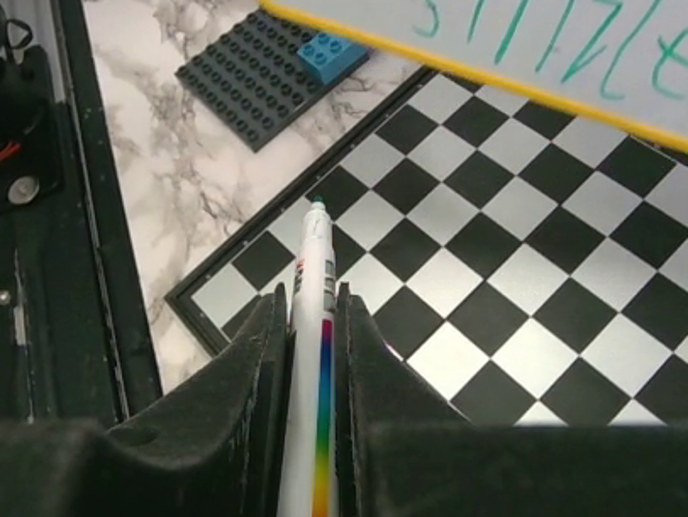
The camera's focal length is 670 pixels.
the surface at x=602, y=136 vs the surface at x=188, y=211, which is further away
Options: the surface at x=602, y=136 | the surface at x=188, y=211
the surface at x=188, y=211

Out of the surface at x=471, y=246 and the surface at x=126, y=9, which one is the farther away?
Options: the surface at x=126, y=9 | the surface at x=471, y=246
the surface at x=126, y=9

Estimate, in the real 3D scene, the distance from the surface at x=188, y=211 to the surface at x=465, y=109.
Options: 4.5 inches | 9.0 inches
9.0 inches

